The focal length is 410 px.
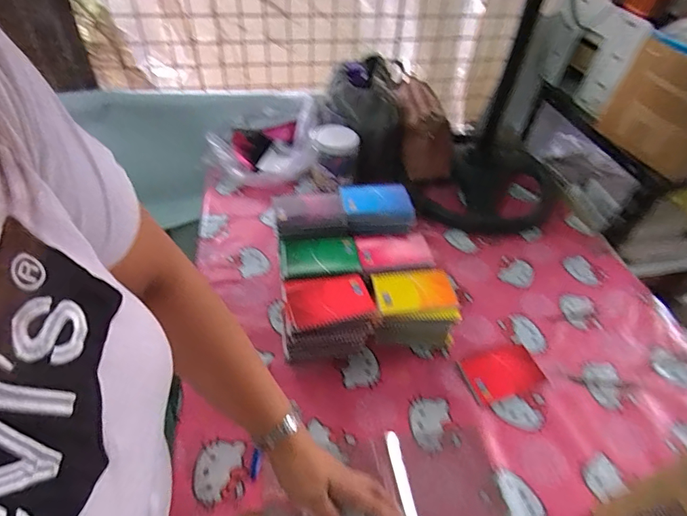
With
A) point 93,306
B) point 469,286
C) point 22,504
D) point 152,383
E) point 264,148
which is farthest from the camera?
point 264,148

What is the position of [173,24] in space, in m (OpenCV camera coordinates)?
(-0.380, -0.521, 0.922)

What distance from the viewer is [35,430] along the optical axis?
0.637 feet

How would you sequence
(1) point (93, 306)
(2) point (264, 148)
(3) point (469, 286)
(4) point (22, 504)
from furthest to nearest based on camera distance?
(2) point (264, 148) → (3) point (469, 286) → (1) point (93, 306) → (4) point (22, 504)

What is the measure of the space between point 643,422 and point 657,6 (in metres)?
0.986

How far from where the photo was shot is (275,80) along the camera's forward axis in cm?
106.9

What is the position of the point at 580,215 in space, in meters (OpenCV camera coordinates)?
(0.588, -0.105, 1.026)

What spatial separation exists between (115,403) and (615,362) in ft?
2.567

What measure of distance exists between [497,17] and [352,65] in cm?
43.7

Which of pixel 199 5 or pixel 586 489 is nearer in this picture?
pixel 586 489

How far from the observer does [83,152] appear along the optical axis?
271 millimetres

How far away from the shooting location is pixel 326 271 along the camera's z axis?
0.712 metres

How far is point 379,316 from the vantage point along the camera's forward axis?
2.188 ft

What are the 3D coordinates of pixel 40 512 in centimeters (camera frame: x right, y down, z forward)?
(-13.7, 11.5, 18.6)

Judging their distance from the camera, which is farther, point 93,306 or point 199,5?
point 199,5

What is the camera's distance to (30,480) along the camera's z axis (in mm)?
187

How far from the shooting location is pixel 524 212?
3.342 feet

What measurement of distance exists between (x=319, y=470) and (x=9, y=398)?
1.010ft

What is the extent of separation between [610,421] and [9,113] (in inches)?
31.91

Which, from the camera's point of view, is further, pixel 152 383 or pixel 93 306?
pixel 152 383

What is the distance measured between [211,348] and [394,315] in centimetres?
34.8

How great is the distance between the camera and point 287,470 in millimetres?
419

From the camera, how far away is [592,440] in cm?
63.1
